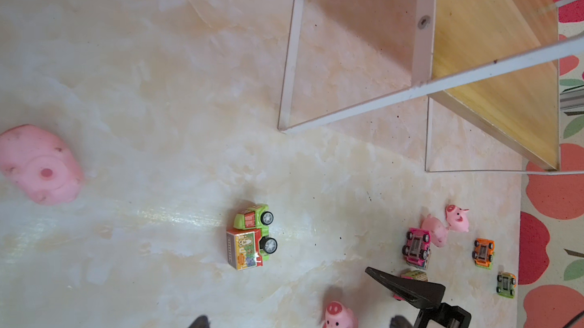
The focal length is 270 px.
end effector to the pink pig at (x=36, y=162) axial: 80 millimetres
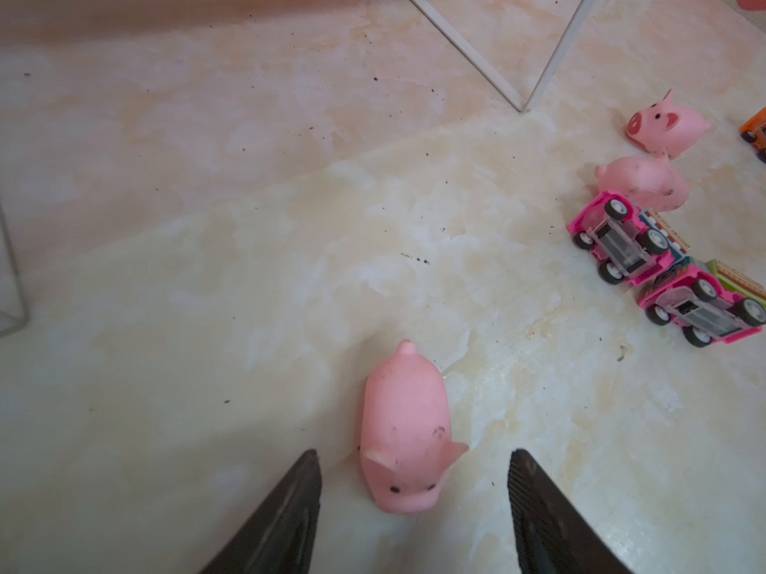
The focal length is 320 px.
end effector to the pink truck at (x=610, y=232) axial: 99 millimetres
